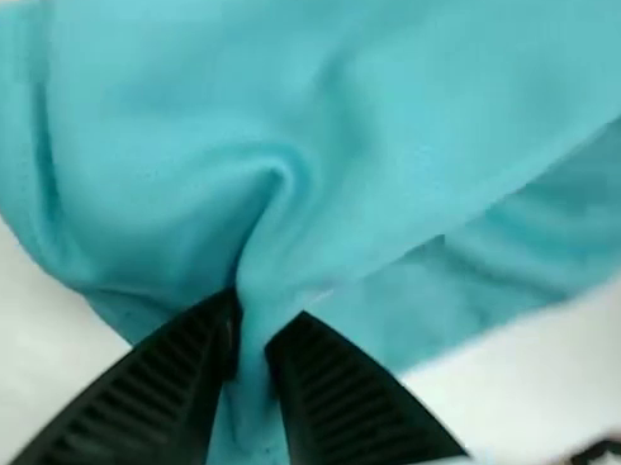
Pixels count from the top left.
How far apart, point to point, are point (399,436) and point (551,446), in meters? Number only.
0.19

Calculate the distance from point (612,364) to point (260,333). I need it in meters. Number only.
0.17

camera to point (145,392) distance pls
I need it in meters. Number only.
0.09

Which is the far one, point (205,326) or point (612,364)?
point (612,364)

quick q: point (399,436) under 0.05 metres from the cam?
No.

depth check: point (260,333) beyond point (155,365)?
Yes.

